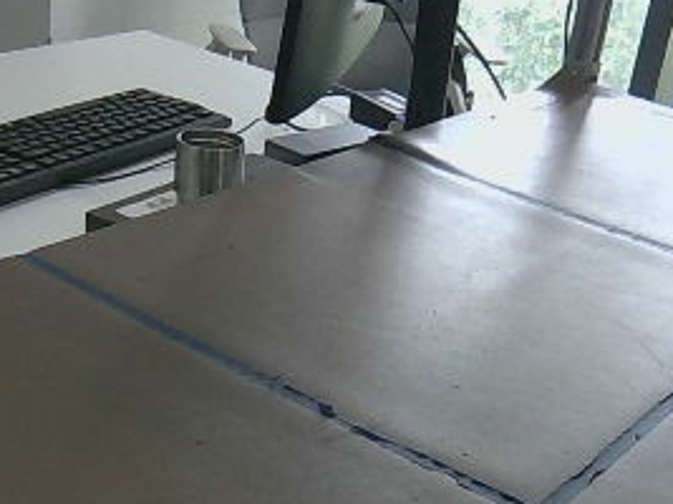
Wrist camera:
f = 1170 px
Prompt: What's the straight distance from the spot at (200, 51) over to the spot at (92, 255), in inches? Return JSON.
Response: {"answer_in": 36.1}

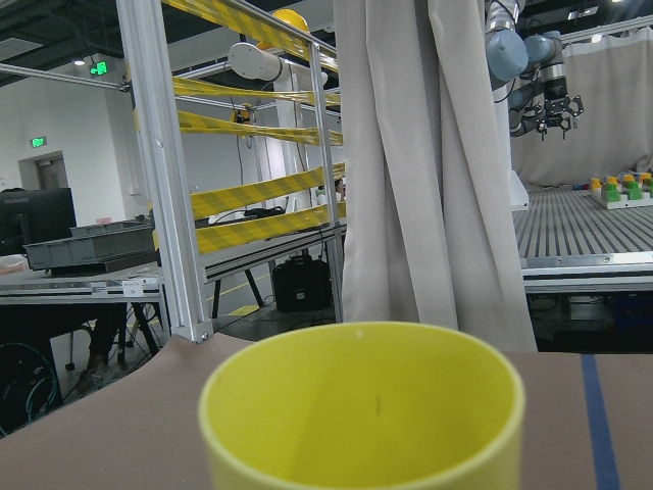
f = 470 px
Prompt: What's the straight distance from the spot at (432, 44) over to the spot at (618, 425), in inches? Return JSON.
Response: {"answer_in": 31.5}

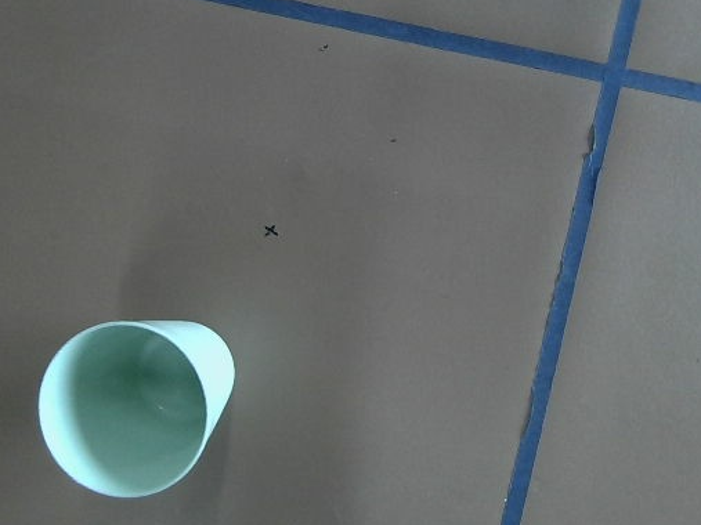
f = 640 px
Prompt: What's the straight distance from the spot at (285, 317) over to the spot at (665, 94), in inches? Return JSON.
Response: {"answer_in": 9.4}

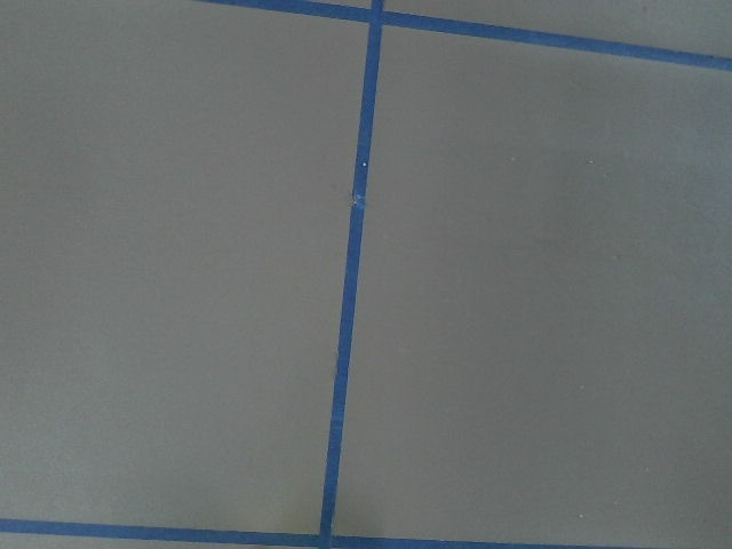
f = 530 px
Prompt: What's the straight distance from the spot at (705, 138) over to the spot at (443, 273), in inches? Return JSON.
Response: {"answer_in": 9.3}

